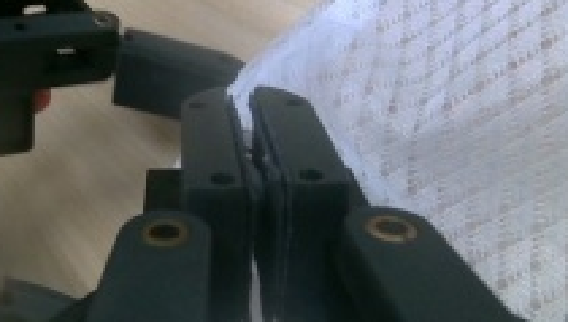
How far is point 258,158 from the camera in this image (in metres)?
0.11

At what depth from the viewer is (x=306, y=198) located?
0.294ft

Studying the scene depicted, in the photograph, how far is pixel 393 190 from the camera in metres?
0.15

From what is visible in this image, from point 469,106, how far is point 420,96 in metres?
0.01

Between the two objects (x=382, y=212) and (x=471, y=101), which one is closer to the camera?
(x=382, y=212)

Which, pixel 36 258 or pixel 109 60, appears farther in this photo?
pixel 36 258

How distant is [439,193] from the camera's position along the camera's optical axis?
14.7 centimetres

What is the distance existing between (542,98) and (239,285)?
87mm

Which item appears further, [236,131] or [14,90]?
[14,90]

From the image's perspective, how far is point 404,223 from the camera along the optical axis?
0.09 meters

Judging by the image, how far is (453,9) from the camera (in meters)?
0.15

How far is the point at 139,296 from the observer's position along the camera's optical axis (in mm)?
69

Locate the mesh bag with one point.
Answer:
(563, 50)

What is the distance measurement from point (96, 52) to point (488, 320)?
12.2 centimetres

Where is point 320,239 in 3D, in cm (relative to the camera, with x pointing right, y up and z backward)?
(0.5, -1.2, -9.3)

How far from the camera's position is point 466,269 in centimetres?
7.8

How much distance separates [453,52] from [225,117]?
0.223 ft

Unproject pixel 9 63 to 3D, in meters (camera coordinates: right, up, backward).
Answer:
(-0.072, 0.025, -0.144)
